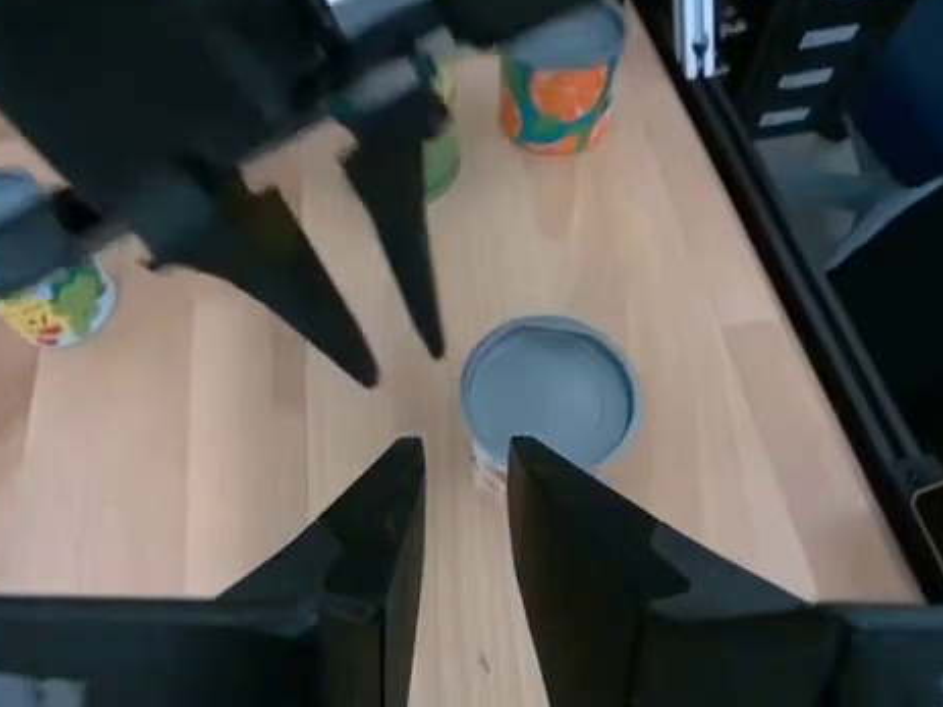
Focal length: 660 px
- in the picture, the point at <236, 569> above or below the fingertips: below
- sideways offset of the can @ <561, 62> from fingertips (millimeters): right: 67
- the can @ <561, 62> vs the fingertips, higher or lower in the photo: higher
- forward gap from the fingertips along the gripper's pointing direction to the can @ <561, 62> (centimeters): 25.1
